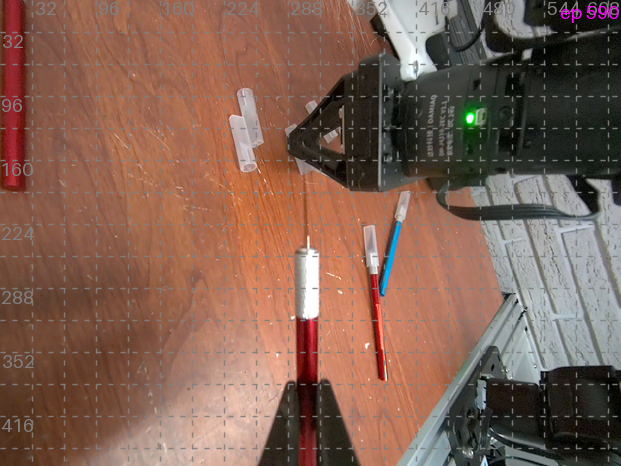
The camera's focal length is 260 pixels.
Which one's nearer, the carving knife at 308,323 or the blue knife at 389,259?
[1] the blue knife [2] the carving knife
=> [2] the carving knife
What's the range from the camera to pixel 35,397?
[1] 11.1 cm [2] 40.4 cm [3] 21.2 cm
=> [1] 11.1 cm
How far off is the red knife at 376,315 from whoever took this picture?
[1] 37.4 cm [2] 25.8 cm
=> [2] 25.8 cm
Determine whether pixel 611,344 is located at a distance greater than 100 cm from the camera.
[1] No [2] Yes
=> [1] No
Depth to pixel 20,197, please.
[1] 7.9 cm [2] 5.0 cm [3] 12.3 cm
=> [3] 12.3 cm
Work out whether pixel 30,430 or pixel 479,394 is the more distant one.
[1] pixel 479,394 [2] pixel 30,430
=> [1] pixel 479,394
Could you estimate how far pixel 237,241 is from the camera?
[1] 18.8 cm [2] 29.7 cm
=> [1] 18.8 cm
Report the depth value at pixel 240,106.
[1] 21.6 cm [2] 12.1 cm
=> [1] 21.6 cm
